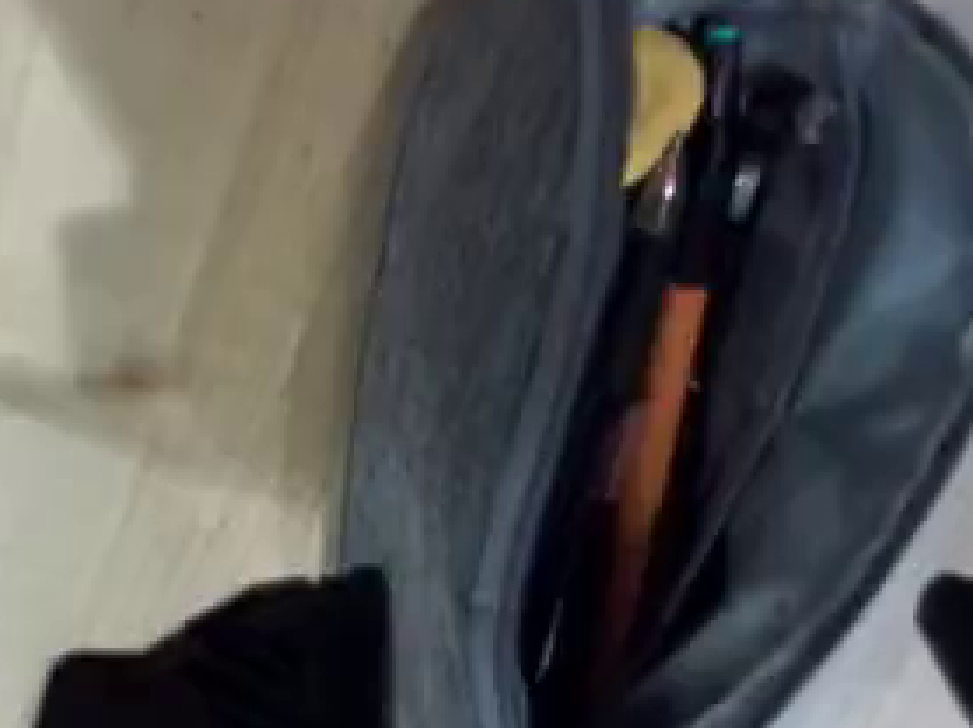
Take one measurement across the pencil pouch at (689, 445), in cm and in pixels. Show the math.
True size ≈ 12.3 cm
Endpoints: (359, 390), (939, 487)
Size in the image = √((939 − 359)² + (487 − 390)²) = 588 px
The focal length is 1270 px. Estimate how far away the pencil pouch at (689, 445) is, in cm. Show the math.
Depth = focal length × true size ÷ size in the image = 1270 × 12.3 ÷ 588 = 26.6 cm
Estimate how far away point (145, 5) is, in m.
0.27
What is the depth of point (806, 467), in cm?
26.6
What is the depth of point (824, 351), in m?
0.26
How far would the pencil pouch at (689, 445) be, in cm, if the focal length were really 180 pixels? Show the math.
Depth = focal length × true size ÷ size in the image = 180 × 12.3 ÷ 588 = 3.8 cm
